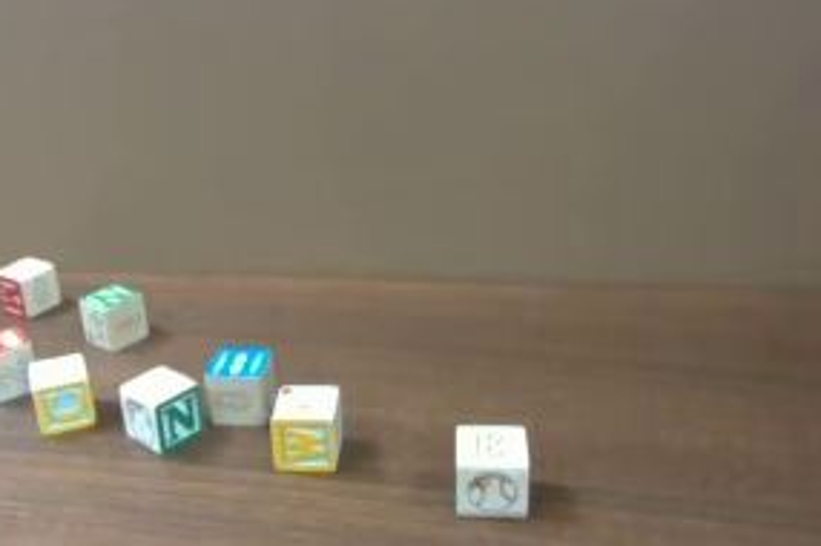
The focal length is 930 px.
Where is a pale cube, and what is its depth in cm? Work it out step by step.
Pixel: (495, 446)
Edge pixels: (493, 426), (493, 515)
Size in pixels = 515 − 426 = 89 px
Physical size ≈ 3.8 cm
Depth = focal length × physical size ÷ size in pixels = 930 × 3.8 ÷ 89 = 39.7 cm
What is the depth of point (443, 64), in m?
0.580
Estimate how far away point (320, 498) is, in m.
0.426
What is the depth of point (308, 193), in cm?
63.9
